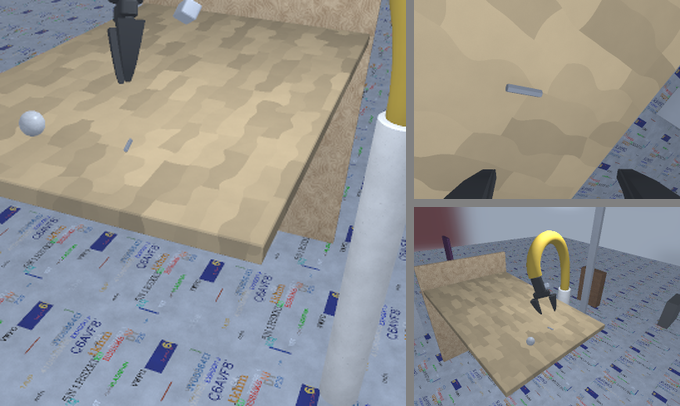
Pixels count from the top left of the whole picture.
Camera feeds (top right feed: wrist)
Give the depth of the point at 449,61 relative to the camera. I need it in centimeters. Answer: Roughly 16.9 centimeters
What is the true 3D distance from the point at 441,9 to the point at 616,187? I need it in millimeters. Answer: Roughly 1846 millimeters
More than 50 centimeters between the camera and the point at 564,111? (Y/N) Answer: N
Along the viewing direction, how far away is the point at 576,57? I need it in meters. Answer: Roughly 0.218 meters
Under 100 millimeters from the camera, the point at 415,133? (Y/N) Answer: N
